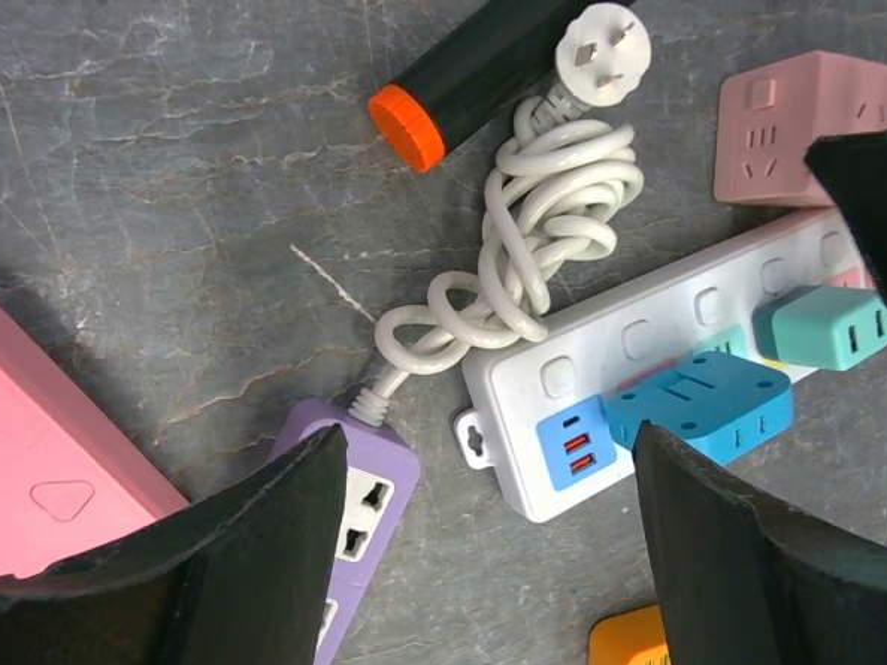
> Which of the white plug located at (598, 32) or the blue adapter located at (693, 404) sits with a smaller gap to the image's upper border?
the white plug
> For someone facing the lens head-on, which arm, right or left, would have to reach across their body to touch the white plug located at (598, 32)?
right
> If the white plug located at (598, 32) were pushed a little toward the right edge of the frame, would it get farther from the centre?
yes
